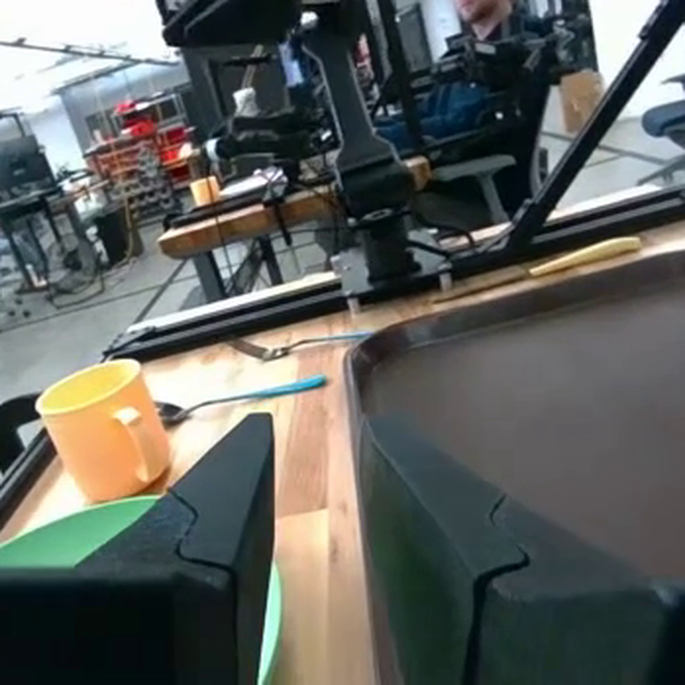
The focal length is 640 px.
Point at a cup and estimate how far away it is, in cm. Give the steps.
Location: (99, 413)
Edges: (57, 451), (156, 414)
Apparent size = sqrt((156 - 57)**2 + (451 - 414)**2) = 106 px
True size ~ 8.1 cm
Distance from the camera = focal length * true size / apparent size = 640 * 8.1 / 106 = 48.9 cm
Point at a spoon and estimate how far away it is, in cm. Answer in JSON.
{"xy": [313, 381], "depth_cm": 59.3}
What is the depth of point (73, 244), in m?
5.58
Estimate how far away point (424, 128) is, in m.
1.85
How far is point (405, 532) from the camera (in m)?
0.08
